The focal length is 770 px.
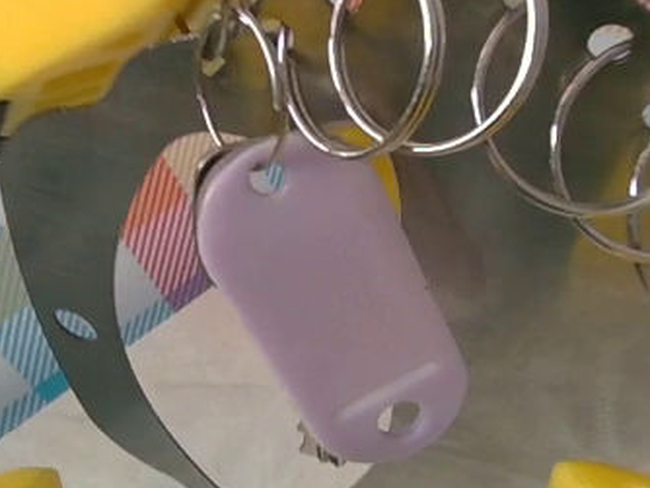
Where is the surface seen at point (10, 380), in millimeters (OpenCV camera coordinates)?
(-343, 148, 822)

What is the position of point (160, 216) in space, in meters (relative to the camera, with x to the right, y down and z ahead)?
(-0.180, -0.030, 0.831)

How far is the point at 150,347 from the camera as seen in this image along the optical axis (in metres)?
0.781

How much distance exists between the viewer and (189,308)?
0.804 m

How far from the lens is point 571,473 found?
8.9 centimetres

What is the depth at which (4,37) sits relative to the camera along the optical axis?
8.9 centimetres

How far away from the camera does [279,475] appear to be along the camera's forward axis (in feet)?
1.890

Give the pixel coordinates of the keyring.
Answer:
[63,236]

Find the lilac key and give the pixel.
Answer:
[329,312]

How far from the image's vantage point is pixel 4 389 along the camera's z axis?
824 mm

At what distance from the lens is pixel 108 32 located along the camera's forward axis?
86mm

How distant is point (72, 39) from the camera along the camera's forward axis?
0.087m

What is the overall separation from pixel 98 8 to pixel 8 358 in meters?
0.805
